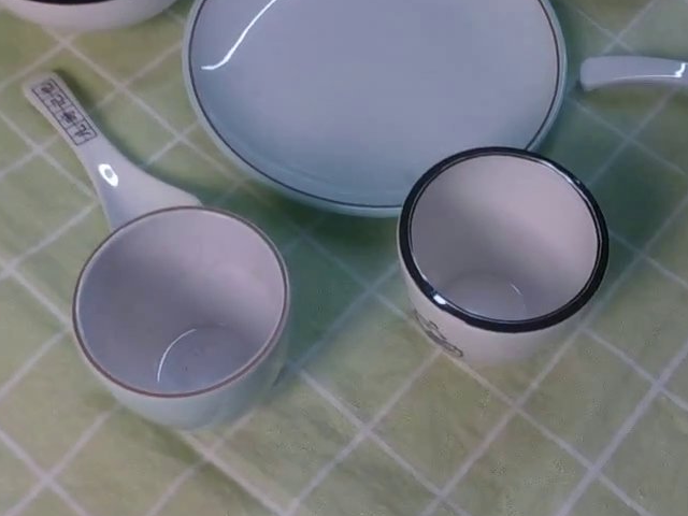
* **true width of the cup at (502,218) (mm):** 76
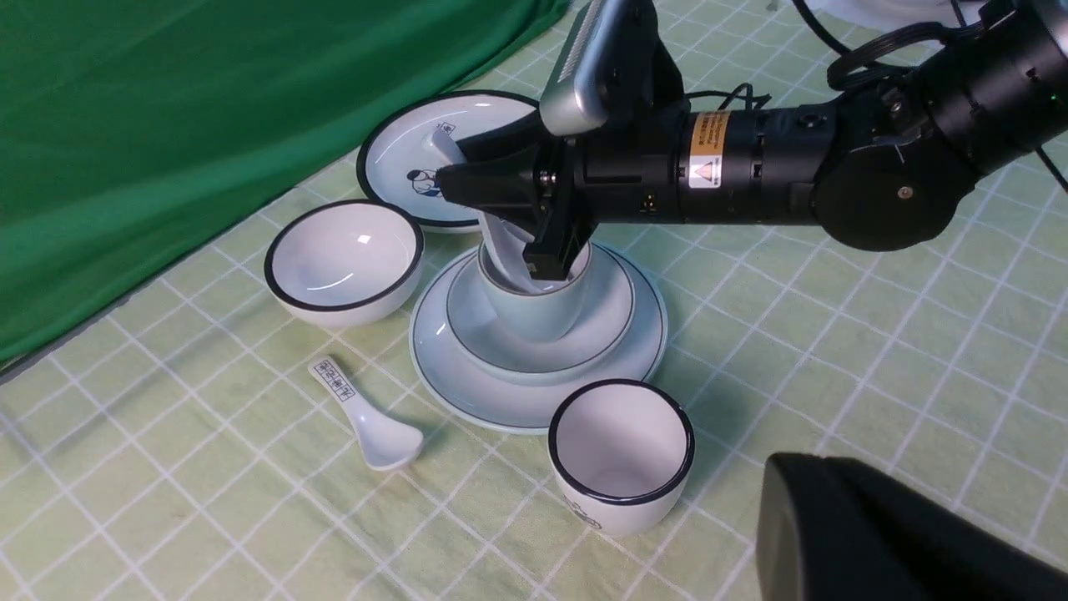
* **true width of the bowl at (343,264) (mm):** 111
